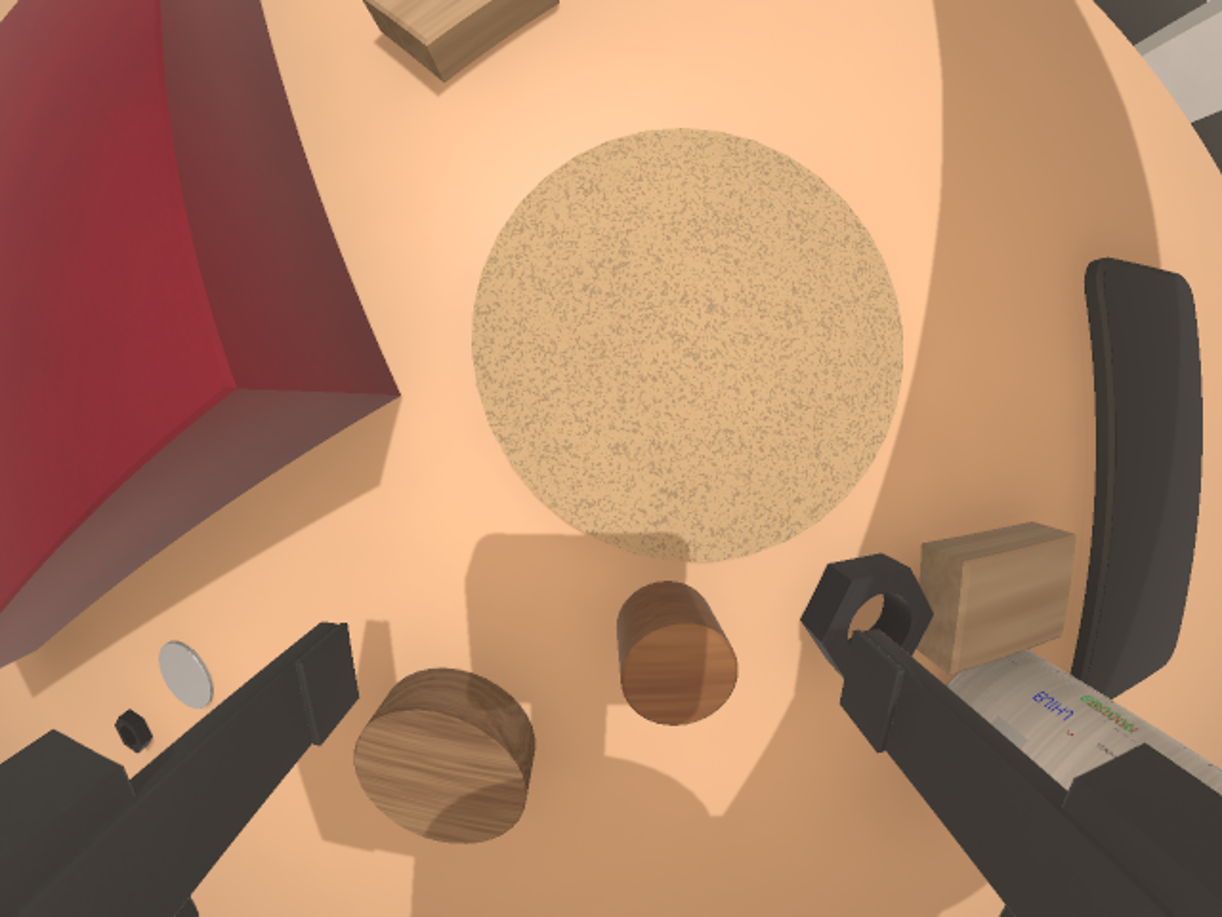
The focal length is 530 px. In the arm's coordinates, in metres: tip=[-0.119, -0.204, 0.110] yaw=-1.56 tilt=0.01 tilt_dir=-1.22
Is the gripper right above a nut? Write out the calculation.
Nut: at (852, 591)
Going straight down, the gripper lands at: (599, 623)
Gap right in the image ≈ 0.053 m
Gap up in the image ≈ 0.011 m
Image right, in the arm's axes = (cos(yaw), sin(yaw)) = (cos(-1.56), sin(-1.56)) = (0.011, -1.000)
Image up, in the arm's axes = (-sin(yaw), cos(yaw)) = (1.000, 0.011)
Move = gap right × image right + gap up × image up = 0.053 × (0.011, -1.000) + 0.011 × (1.000, 0.011) = (0.012, -0.053) m
Target = tip + move = (-0.119, -0.204) + (0.012, -0.053) = (-0.107, -0.257) m
Length of the move = √(0.012² + (-0.053)²) = 0.054 m
Lined up (within 0.02 m)? 0.054 ≥ 0.02, so no
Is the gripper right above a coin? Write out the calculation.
Coin: at (186, 675)
Going straight down, the gripper lands at: (599, 623)
Gap right in the image ≈ -0.122 m
Gap up in the image ≈ -0.029 m
Image right, in the arm's axes = (cos(yaw), sin(yaw)) = (cos(-1.56), sin(-1.56)) = (0.011, -1.000)
Image up, in the arm's axes = (-sin(yaw), cos(yaw)) = (1.000, 0.011)
Move = gap right × image right + gap up × image up = -0.122 × (0.011, -1.000) + (-0.029) × (1.000, 0.011) = (-0.030, 0.122) m
Target = tip + move = (-0.119, -0.204) + (-0.030, 0.122) = (-0.149, -0.082) m
Length of the move = √((-0.030)² + 0.122²) = 0.126 m
Lined up (within 0.02 m)? 0.126 ≥ 0.02, so no
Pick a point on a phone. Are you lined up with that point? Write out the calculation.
Phone: at (1140, 472)
Going straight down, the gripper lands at: (599, 623)
Gap right in the image ≈ 0.167 m
Gap up in the image ≈ 0.036 m
Image right, in the arm's axes = (cos(yaw), sin(yaw)) = (cos(-1.56), sin(-1.56)) = (0.011, -1.000)
Image up, in the arm's axes = (-sin(yaw), cos(yaw)) = (1.000, 0.011)
Move = gap right × image right + gap up × image up = 0.167 × (0.011, -1.000) + 0.036 × (1.000, 0.011) = (0.038, -0.167) m
Target = tip + move = (-0.119, -0.204) + (0.038, -0.167) = (-0.081, -0.371) m
Length of the move = √(0.038² + (-0.167)²) = 0.171 m
Lined up (within 0.02 m)? 0.171 ≥ 0.02, so no
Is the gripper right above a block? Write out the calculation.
Block: at (995, 593)
Going straight down, the gripper lands at: (599, 623)
Gap right in the image ≈ 0.089 m
Gap up in the image ≈ 0.010 m
Image right, in the arm's axes = (cos(yaw), sin(yaw)) = (cos(-1.56), sin(-1.56)) = (0.011, -1.000)
Image up, in the arm's axes = (-sin(yaw), cos(yaw)) = (1.000, 0.011)
Move = gap right × image right + gap up × image up = 0.089 × (0.011, -1.000) + 0.010 × (1.000, 0.011) = (0.011, -0.089) m
Target = tip + move = (-0.119, -0.204) + (0.011, -0.089) = (-0.108, -0.293) m
Length of the move = √(0.011² + (-0.089)²) = 0.090 m
Lined up (within 0.02 m)? 0.090 ≥ 0.02, so no
